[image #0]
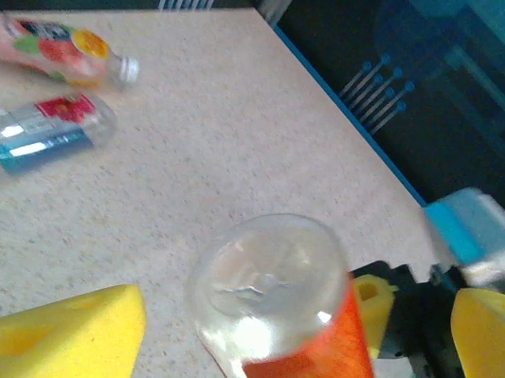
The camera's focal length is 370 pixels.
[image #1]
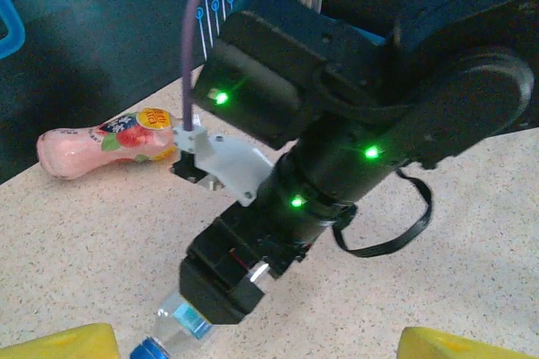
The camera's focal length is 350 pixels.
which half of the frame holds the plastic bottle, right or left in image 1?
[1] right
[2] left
[2] left
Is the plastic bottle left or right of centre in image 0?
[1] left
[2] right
[1] left
